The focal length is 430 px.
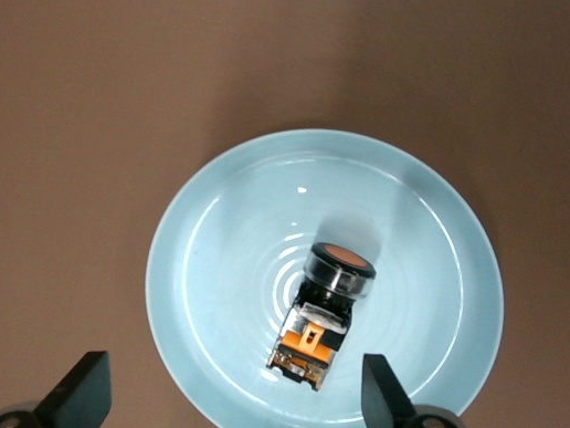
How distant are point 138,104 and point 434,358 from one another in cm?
21.5

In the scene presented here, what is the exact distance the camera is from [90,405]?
0.130 meters

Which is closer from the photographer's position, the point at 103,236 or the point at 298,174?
the point at 298,174

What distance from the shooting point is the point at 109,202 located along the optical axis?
0.251 m

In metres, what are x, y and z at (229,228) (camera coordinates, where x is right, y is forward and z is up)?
(-0.031, 0.238, -0.008)

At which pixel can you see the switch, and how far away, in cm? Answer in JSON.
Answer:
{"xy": [331, 298], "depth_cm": 20.9}

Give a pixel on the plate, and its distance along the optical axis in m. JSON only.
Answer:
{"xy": [197, 277], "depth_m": 0.246}

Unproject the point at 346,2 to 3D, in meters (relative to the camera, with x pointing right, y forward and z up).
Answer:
(0.030, 0.213, 0.105)

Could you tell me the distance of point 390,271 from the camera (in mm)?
231

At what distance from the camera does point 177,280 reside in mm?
245

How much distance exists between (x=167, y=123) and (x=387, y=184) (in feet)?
0.408

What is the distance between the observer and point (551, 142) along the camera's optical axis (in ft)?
0.693

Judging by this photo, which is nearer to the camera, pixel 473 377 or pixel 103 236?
pixel 473 377

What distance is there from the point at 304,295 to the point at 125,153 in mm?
131

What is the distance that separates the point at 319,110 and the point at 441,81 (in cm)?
6.1

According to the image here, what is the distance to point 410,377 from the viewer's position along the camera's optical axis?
23.8 cm

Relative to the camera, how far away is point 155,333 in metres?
0.239

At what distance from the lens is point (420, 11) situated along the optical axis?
8.24 inches
